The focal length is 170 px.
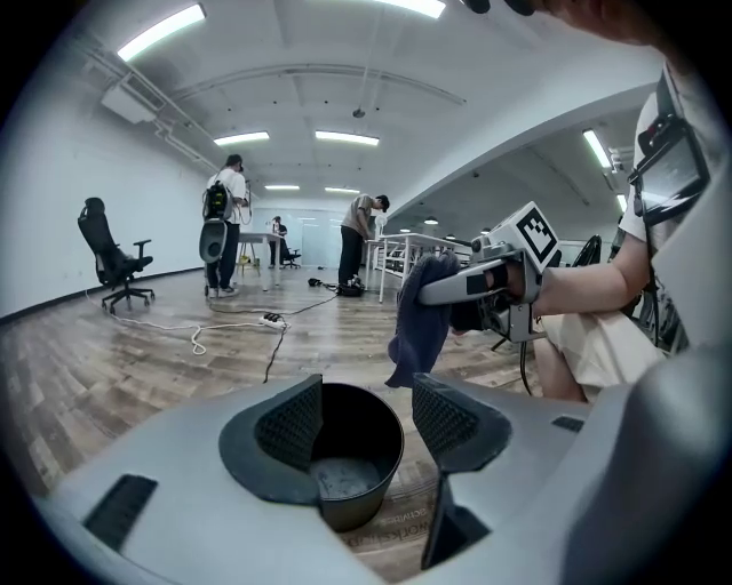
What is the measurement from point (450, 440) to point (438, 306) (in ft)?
0.406

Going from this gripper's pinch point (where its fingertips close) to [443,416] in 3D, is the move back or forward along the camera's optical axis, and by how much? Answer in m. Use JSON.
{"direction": "back", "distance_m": 0.047}

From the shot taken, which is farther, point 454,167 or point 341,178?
point 341,178

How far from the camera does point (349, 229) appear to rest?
7.101ft

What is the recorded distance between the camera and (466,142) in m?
1.924

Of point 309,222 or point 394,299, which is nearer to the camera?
point 394,299

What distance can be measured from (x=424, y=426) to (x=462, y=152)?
10.839 feet

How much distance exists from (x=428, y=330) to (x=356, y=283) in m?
2.026

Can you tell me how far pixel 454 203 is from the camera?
409.0 centimetres

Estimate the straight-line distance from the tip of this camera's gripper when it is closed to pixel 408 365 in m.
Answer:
0.055

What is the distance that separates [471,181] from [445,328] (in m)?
4.296

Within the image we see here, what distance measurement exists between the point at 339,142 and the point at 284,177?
2.303m

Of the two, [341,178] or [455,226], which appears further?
[455,226]

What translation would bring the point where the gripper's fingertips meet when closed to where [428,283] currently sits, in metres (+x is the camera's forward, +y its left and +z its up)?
(0.050, -0.050, 0.060)

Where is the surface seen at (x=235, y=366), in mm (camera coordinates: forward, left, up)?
(640, 607, -345)

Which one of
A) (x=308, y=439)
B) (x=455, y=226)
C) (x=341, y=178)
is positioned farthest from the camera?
(x=455, y=226)

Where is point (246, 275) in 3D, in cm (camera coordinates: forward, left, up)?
(296.7, 236.6, 29.9)

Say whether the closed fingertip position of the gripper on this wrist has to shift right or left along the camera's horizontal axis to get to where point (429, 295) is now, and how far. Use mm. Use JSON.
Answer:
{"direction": "right", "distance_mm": 51}

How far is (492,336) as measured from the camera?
1203 millimetres

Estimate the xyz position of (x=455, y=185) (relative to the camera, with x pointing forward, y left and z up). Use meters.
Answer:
(3.341, -2.015, 2.422)

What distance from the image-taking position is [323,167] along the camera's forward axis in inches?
160.22

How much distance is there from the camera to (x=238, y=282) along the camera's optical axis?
7.666ft

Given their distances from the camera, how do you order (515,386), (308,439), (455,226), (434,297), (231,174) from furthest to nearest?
(455,226), (231,174), (515,386), (434,297), (308,439)

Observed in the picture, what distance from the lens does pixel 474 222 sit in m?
4.562

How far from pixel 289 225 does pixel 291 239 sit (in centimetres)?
44.0

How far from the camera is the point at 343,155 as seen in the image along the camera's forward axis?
3607 mm

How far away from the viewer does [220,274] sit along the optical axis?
4.948ft
